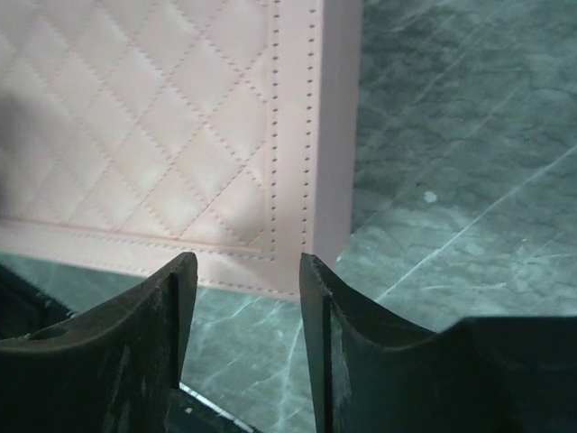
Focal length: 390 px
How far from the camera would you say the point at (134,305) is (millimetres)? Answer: 92
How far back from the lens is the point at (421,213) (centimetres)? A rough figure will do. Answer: 24
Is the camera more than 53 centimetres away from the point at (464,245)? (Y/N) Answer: N
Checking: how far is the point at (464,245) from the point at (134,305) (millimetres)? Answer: 202
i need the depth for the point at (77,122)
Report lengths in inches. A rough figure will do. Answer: 7
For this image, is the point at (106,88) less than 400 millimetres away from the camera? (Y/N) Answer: Y
